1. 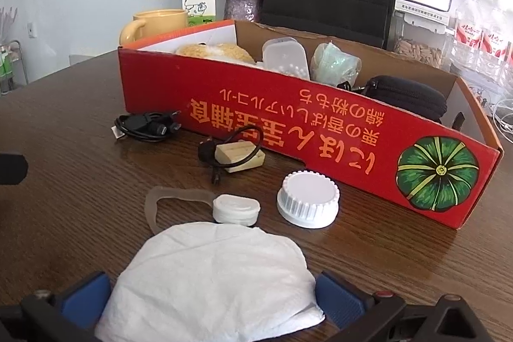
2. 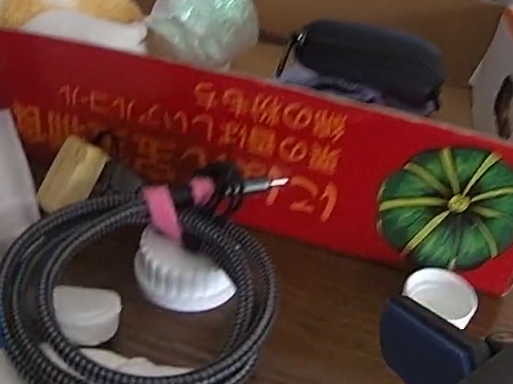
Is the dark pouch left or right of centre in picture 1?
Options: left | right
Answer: right
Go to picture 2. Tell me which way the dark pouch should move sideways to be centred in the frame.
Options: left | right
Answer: left
